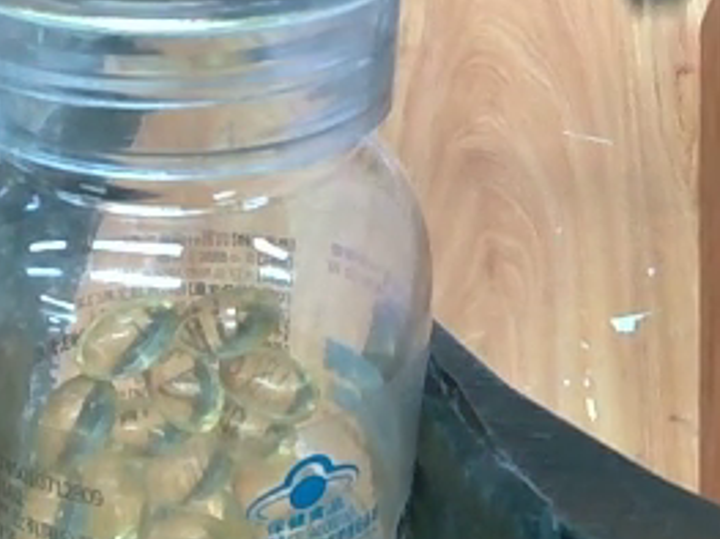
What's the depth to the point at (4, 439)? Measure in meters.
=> 0.092 m
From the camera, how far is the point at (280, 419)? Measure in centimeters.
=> 9.2 cm
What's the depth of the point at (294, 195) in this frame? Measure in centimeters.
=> 8.6 cm
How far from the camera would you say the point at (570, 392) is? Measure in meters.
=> 0.423 m
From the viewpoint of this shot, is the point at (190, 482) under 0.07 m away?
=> no
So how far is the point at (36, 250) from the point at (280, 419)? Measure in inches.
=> 1.0 in
